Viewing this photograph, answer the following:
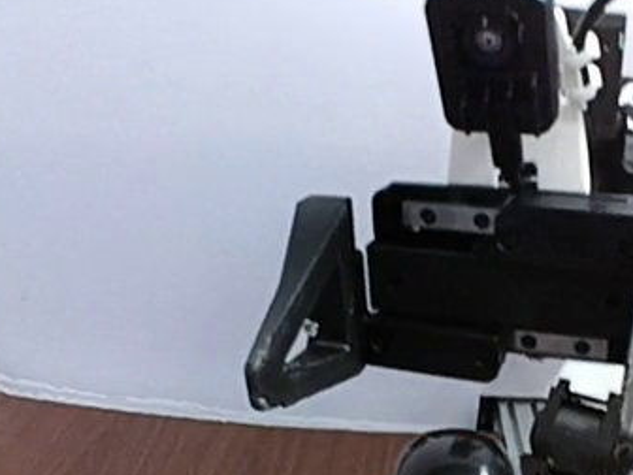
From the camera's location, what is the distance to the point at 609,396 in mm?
463

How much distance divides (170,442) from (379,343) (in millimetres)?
532

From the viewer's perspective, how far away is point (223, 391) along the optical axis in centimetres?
78.2

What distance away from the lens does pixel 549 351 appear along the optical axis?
20.9cm

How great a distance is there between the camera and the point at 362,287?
0.23 metres

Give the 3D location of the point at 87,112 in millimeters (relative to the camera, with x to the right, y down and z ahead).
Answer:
(-270, -143, 705)

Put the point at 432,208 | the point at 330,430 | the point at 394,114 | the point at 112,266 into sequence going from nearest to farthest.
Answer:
the point at 432,208, the point at 394,114, the point at 330,430, the point at 112,266

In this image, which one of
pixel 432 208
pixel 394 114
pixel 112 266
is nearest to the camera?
pixel 432 208

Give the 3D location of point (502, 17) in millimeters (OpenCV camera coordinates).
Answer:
(50, -62, 164)

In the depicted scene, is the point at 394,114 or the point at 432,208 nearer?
the point at 432,208

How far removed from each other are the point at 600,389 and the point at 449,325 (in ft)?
1.08

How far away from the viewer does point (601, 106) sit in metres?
0.24

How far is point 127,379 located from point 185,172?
29.2cm

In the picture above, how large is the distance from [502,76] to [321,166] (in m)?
0.51

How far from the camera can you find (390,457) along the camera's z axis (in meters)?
0.66

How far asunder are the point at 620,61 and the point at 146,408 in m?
0.69

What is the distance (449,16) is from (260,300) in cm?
59.1

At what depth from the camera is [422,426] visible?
0.74 m

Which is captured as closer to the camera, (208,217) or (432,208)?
(432,208)

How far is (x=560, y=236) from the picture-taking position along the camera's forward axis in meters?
0.19

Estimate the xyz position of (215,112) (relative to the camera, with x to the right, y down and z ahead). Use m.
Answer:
(-0.112, -0.135, 0.680)

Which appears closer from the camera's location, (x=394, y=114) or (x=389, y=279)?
(x=389, y=279)

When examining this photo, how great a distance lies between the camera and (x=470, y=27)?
0.559 feet
